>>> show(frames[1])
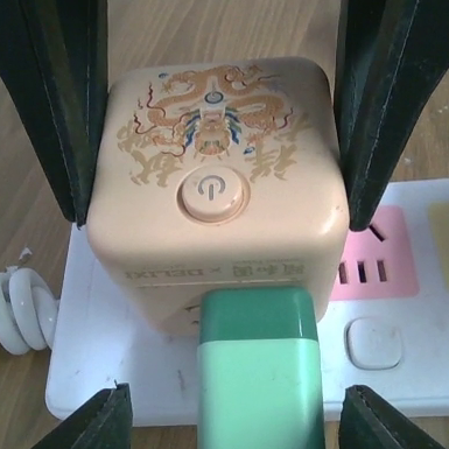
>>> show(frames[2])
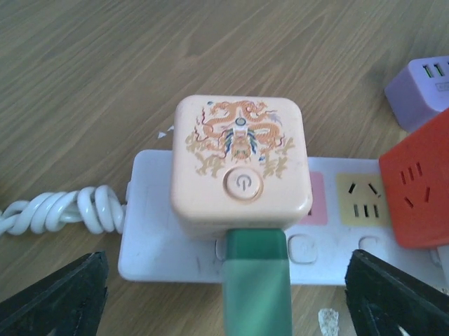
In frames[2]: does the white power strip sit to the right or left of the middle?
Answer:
left
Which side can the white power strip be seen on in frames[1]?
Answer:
right
